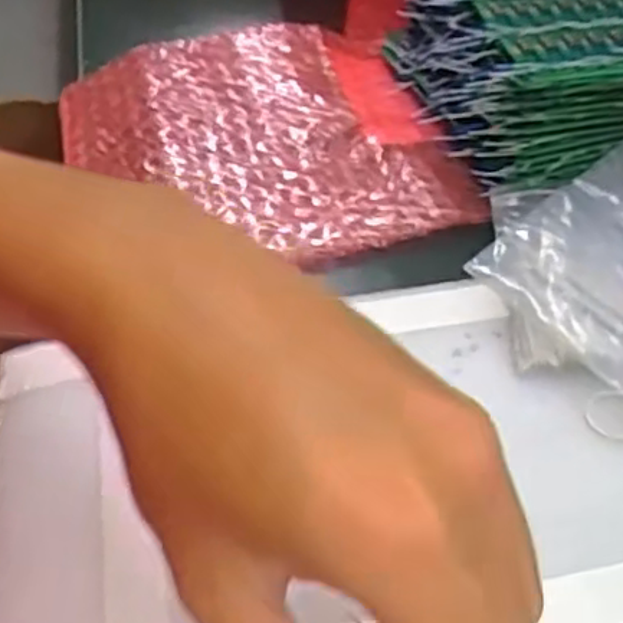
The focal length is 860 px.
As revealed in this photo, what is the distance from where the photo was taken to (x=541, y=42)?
0.387 metres

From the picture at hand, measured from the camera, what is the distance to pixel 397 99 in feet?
1.573

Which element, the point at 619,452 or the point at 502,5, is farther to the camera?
the point at 502,5

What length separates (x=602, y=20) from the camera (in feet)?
1.336

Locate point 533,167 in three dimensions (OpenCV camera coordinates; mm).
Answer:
(108, -70, 415)

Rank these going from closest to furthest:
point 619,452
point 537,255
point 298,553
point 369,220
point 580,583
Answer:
1. point 298,553
2. point 580,583
3. point 619,452
4. point 537,255
5. point 369,220

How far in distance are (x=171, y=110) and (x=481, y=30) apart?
6.37 inches

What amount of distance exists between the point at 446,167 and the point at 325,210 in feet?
0.228

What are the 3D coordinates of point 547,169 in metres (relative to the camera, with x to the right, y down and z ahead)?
(0.116, -0.070, 0.418)

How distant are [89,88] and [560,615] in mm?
356

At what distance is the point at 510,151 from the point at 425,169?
45 mm

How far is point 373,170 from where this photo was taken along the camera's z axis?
0.431 meters

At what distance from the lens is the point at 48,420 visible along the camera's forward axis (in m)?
0.326

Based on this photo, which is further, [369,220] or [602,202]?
[369,220]

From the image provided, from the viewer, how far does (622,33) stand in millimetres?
400

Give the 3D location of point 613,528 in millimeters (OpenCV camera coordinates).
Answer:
(106, 76, 297)

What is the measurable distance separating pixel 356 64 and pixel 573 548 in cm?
31.4

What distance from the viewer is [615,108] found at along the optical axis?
40.6 cm

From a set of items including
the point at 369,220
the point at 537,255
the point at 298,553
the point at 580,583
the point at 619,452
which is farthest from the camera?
the point at 369,220

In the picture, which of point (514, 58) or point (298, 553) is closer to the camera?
point (298, 553)

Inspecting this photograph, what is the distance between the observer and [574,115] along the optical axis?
40.4cm

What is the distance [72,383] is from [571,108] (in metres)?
0.254

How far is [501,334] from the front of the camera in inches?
14.06
